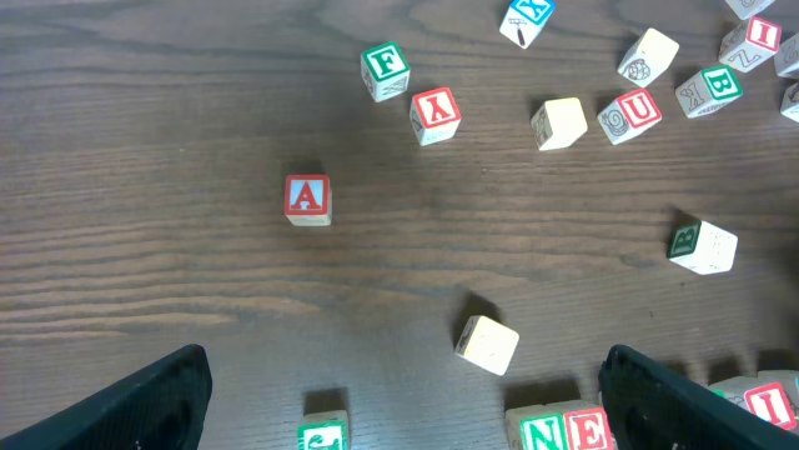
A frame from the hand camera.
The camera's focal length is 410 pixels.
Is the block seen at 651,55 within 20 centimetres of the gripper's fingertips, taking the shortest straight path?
No

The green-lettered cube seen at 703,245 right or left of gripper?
right

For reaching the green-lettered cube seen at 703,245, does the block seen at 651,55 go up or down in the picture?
down

